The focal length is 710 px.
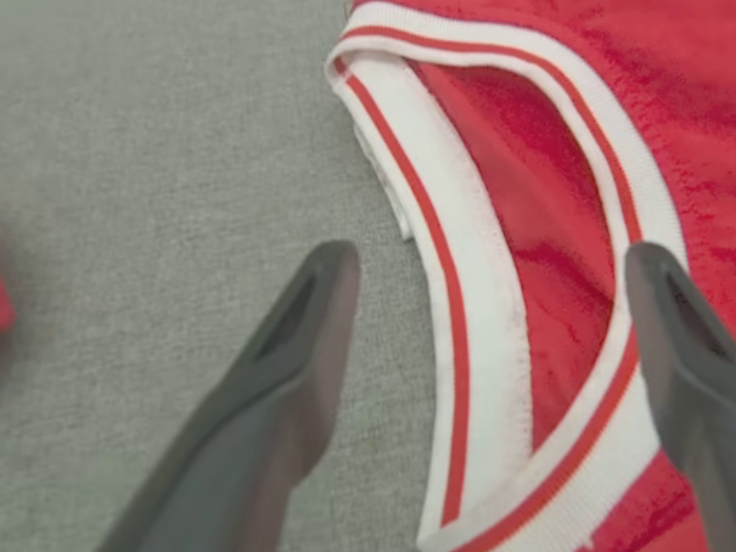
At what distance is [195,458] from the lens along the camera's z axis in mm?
75

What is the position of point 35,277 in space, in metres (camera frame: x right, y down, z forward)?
(-0.091, 0.000, 0.219)

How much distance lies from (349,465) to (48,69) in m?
0.221

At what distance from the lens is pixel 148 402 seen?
0.604ft

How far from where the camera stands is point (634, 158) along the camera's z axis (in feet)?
0.552

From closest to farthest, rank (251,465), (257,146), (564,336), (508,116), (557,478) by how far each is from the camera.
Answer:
(251,465) → (557,478) → (564,336) → (508,116) → (257,146)

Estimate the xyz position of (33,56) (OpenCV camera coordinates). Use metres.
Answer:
(-0.135, -0.091, 0.314)

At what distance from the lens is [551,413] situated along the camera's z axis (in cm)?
15.2

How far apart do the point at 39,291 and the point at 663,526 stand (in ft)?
0.569

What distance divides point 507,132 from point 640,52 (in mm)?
42

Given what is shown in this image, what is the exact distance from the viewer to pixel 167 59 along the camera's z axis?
0.285 metres

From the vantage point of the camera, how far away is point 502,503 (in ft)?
0.463

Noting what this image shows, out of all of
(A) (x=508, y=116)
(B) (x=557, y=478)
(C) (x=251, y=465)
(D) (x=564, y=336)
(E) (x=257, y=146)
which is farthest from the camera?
(E) (x=257, y=146)

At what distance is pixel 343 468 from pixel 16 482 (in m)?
0.075

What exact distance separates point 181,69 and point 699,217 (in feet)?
0.656

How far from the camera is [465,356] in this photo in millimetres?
165

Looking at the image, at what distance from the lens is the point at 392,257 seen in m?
0.193

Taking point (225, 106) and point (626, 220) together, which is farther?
point (225, 106)

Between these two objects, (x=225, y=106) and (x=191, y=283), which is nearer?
(x=191, y=283)

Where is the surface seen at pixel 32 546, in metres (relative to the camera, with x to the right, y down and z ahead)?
(-0.070, 0.057, 0.170)

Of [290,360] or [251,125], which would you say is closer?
[290,360]

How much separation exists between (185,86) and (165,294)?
0.321ft

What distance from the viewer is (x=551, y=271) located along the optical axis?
17.2 cm
